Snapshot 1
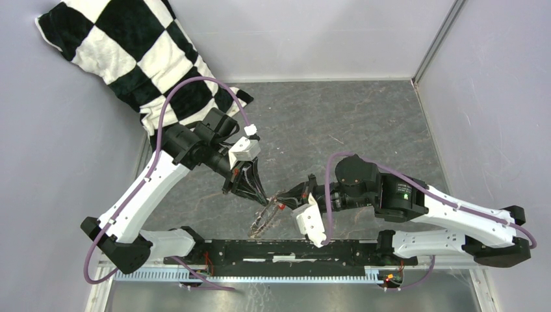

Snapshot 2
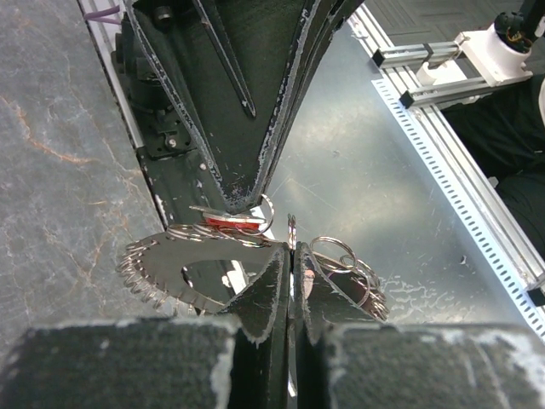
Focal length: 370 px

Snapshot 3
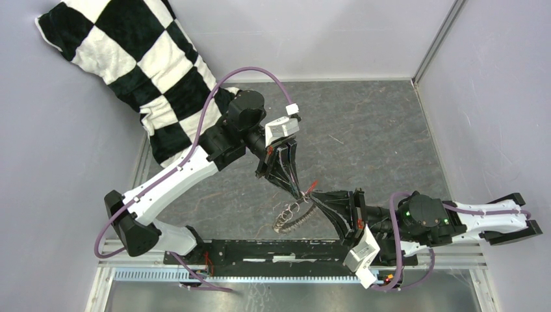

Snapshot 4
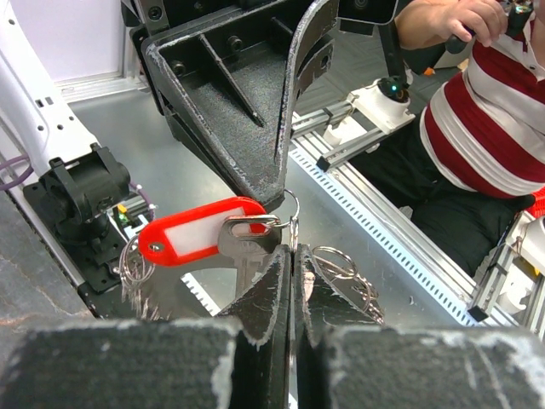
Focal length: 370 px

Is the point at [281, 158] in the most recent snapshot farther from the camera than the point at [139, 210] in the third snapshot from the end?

No.

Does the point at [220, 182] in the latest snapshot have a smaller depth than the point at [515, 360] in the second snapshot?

No.

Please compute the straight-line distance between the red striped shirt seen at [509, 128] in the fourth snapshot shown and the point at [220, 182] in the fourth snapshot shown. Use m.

0.620 meters.

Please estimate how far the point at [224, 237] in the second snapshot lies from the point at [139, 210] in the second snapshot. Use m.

0.364 meters.

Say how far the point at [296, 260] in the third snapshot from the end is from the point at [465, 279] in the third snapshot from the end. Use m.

0.548 meters.

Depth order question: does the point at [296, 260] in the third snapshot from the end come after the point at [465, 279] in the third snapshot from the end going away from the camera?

No.

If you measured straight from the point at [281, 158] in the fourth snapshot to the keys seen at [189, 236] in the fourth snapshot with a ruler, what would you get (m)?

0.047 meters.

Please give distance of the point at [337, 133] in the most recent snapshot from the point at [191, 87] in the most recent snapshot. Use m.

0.748 meters.

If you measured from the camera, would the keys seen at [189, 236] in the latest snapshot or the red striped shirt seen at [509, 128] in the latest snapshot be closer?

The keys.

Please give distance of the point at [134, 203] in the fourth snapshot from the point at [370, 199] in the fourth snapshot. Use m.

0.473 meters.

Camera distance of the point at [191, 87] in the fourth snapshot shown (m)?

0.163 meters.

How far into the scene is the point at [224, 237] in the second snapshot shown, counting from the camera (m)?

0.152 meters.

